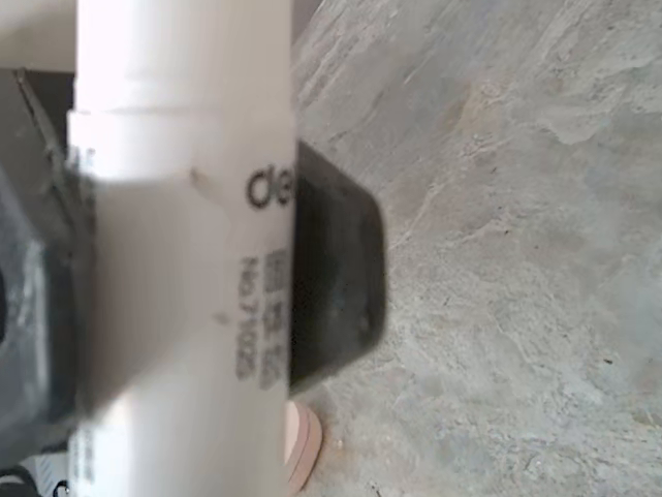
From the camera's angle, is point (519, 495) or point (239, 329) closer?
point (239, 329)

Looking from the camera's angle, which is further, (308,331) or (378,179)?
(378,179)

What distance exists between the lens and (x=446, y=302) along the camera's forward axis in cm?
45.4

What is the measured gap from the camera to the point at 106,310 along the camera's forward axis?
2.59 inches

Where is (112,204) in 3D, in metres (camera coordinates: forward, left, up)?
(0.065, 0.022, 0.004)

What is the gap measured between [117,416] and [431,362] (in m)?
0.39

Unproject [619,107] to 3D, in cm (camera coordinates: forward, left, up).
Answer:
(42.4, -14.9, 7.3)

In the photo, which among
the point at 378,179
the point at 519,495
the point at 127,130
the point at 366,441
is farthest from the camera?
the point at 378,179

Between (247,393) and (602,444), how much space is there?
0.33m

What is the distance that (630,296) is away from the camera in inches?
15.19

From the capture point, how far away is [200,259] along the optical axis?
0.07 metres

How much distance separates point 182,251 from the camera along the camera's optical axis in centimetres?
6.6

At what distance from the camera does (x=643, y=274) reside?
38.6cm

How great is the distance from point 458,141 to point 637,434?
198 mm

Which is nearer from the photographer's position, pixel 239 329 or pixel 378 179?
pixel 239 329

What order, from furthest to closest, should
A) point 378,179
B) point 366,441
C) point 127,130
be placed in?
point 378,179
point 366,441
point 127,130

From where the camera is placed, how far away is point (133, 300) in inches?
2.59

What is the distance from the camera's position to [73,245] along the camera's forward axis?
0.199 ft

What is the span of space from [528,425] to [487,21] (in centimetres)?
25.6

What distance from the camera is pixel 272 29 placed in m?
0.07

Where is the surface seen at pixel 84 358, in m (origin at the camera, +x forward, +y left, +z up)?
(0.064, 0.024, -0.010)
